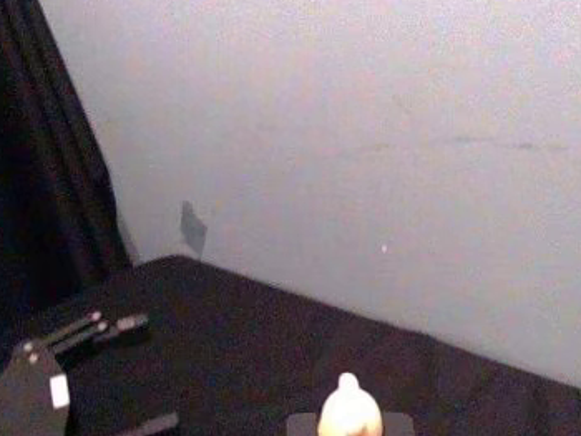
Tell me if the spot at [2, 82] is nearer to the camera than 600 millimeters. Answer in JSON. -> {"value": false}
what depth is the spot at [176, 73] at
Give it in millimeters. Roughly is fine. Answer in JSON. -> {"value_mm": 699}
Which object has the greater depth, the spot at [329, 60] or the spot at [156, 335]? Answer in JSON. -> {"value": "spot at [156, 335]"}
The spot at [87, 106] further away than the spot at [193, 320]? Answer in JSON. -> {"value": true}
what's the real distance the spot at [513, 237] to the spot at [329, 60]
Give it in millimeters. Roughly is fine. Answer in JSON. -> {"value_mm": 198}
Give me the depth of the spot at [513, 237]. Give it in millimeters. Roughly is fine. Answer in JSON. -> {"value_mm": 448}
